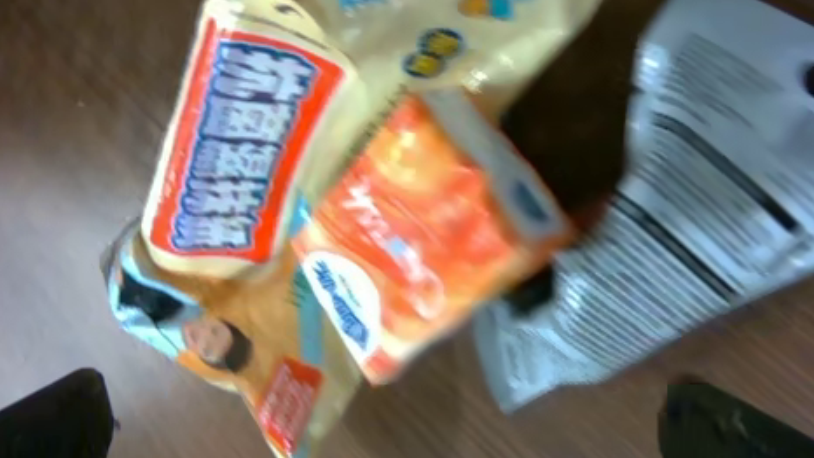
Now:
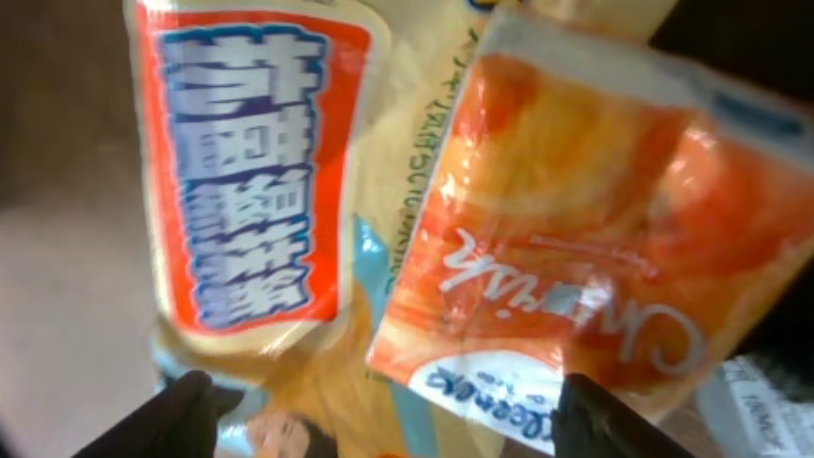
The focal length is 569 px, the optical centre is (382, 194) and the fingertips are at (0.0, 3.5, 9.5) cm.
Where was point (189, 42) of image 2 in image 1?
[236, 49]
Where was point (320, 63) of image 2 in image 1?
[308, 82]
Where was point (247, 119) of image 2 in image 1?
[253, 104]
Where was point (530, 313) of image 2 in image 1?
[378, 247]
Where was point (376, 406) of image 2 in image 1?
[285, 321]
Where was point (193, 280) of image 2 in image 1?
[178, 206]
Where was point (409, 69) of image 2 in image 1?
[361, 99]
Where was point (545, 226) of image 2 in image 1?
[402, 196]
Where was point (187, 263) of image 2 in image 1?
[180, 192]
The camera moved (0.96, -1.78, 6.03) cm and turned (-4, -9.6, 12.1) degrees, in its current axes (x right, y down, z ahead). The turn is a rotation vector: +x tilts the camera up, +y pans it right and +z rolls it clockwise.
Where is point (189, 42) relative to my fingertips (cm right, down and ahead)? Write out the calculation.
In image 1: (236, 49)
Lens distortion: small
Without the rotation = (236, 49) rotated by (4, 9.6, -12.1) degrees = (301, 35)
Parallax in x = 301 − 189 = 112 px
Pixels from centre = 301 − 382 = -81 px
Depth = (focal length × move right − pixels from centre × move ahead) / parallax = (569 × 0.96 − (-81) × 6.03) / 112 = (546.24 − (-488.43)) / 112 = 1034.67 / 112 = 9.2 cm
Right of the camera = (x − centre x) × depth / focal length = (189 − 382) × 9.2 / 569 = -3.1 cm
Down from the camera = (y − centre y) × depth / focal length = (42 − 194) × 9.2 / 569 = -2.5 cm
From the fingertips = (right, down, depth) − fingertips = (-3.1, -2.5, 9.2) − (0.0, 3.5, 9.5) = (-3.1, -6.0, -0.3) cm
Between the fingers? no
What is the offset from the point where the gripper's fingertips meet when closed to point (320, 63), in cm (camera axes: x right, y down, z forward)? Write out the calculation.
In image 1: (308, 82)
Lens distortion: small
Without the rotation = (308, 82) rotated by (4, 9.6, -12.1) degrees = (377, 50)
Parallax in x = 377 − 320 = 57 px
Pixels from centre = 377 − 382 = -5 px
Depth = (focal length × move right − pixels from centre × move ahead) / parallax = (569 × 0.96 − (-5) × 6.03) / 57 = (546.24 − (-30.15)) / 57 = 576.39 / 57 = 10.1 cm
Right of the camera = (x − centre x) × depth / focal length = (320 − 382) × 10.1 / 569 = -1.1 cm
Down from the camera = (y − centre y) × depth / focal length = (63 − 194) × 10.1 / 569 = -2.3 cm
From the fingertips = (right, down, depth) − fingertips = (-1.1, -2.3, 10.1) − (0.0, 3.5, 9.5) = (-1.1, -5.8, 0.6) cm
Between the fingers? no
